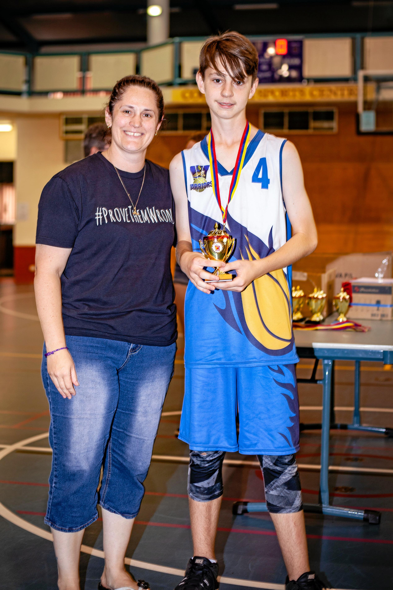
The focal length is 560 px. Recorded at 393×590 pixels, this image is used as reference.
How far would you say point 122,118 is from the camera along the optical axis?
1884 mm

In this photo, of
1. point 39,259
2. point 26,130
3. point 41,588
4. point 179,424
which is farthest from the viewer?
point 26,130

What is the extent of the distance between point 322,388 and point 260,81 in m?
8.81

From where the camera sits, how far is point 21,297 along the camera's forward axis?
1182 cm

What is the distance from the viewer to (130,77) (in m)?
1.92

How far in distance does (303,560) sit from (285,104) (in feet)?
40.2

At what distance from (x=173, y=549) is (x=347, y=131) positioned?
12428 millimetres

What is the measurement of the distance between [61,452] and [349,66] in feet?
39.0

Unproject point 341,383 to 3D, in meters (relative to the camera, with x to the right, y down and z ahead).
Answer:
(1.47, 0.89, 5.70)

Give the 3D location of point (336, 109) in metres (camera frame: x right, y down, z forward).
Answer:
(3.23, -4.27, 12.99)

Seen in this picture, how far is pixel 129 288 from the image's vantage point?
1.88 meters

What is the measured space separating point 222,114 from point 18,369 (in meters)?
4.82

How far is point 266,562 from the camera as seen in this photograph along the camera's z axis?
236 cm

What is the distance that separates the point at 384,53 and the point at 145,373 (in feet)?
36.5

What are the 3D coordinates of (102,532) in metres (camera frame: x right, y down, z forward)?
(-0.44, 1.11, 2.64)

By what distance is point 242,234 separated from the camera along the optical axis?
6.28 ft

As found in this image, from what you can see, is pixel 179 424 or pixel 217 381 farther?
pixel 179 424

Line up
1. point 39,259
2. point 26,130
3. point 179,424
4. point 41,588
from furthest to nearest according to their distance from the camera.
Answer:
point 26,130 > point 179,424 > point 41,588 > point 39,259

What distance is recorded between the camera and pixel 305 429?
404 cm

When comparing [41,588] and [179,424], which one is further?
[179,424]

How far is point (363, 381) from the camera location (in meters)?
5.76

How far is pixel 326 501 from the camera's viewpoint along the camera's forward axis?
281 centimetres
